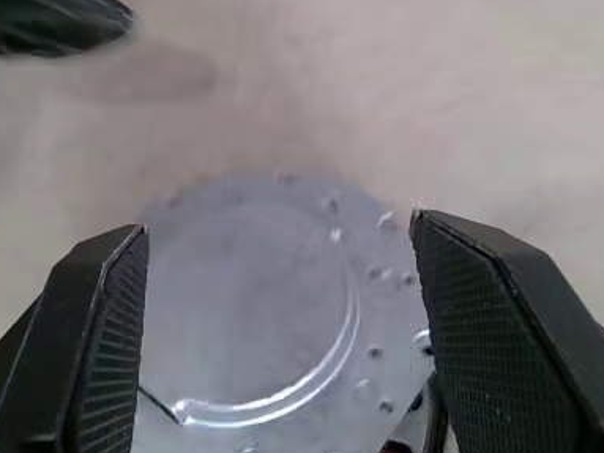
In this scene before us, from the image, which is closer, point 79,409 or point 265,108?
point 79,409

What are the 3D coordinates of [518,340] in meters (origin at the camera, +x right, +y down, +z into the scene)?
(0.023, 0.012, 0.071)

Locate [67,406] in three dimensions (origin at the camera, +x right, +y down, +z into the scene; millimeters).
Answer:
(-23, 18, 59)

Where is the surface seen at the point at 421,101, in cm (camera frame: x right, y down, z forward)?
(4.0, -4.3, 21.8)

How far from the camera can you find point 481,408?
8.1 cm

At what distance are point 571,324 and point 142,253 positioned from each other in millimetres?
59

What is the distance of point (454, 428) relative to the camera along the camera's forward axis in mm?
91

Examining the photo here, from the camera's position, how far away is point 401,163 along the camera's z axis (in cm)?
20.4

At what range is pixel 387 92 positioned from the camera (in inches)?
8.76

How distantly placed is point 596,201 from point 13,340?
16.9 centimetres

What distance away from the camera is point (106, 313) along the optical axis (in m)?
0.070

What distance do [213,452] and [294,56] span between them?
0.498ft

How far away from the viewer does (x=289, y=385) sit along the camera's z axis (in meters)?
0.149

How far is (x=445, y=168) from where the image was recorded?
0.200 m

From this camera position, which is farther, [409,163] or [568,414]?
[409,163]

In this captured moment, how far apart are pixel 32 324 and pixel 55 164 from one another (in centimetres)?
17.5

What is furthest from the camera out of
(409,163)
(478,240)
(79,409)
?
(409,163)

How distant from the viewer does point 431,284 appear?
10.0 cm

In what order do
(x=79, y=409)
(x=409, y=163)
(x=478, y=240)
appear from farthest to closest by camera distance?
(x=409, y=163)
(x=478, y=240)
(x=79, y=409)

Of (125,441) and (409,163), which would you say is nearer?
(125,441)

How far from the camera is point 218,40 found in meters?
0.250
